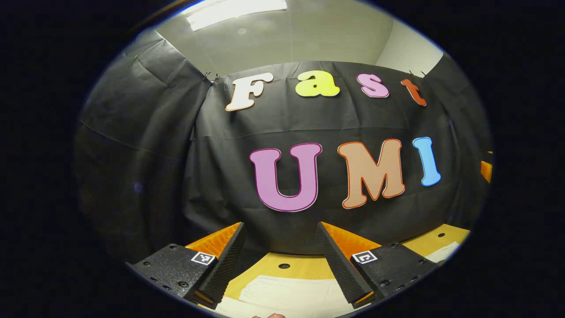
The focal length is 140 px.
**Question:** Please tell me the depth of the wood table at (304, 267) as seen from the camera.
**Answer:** The picture puts the wood table at (304, 267) at a depth of 18.0 in.

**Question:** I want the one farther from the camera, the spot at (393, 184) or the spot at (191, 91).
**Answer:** Between the spot at (393, 184) and the spot at (191, 91), the greater distance from the camera belongs to the spot at (191, 91).

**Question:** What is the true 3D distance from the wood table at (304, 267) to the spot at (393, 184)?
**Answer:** From the wood table at (304, 267) to the spot at (393, 184) it is 22.4 in.

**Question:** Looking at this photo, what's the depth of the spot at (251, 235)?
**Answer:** In camera coordinates, the spot at (251, 235) has a depth of 23.0 in.

